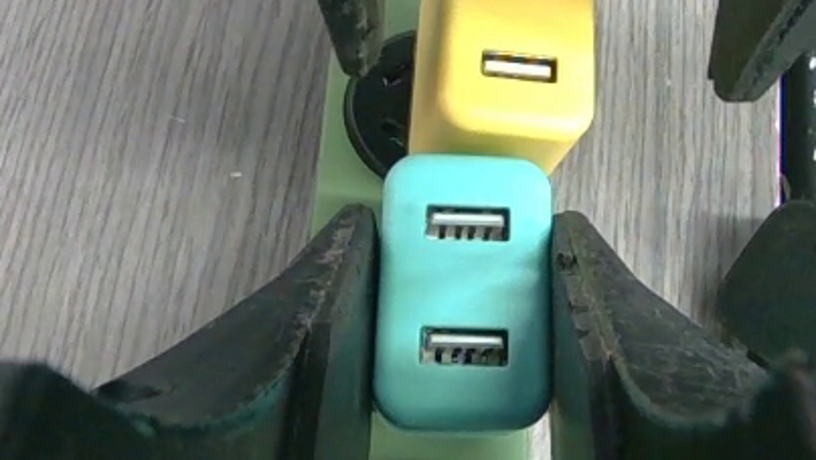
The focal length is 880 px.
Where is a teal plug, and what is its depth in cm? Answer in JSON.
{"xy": [466, 205], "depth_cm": 12.9}
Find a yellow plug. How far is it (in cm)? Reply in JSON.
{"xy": [503, 100], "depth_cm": 13.6}
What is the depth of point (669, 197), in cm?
21.8
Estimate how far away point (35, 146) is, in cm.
20.1
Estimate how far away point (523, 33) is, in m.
0.139
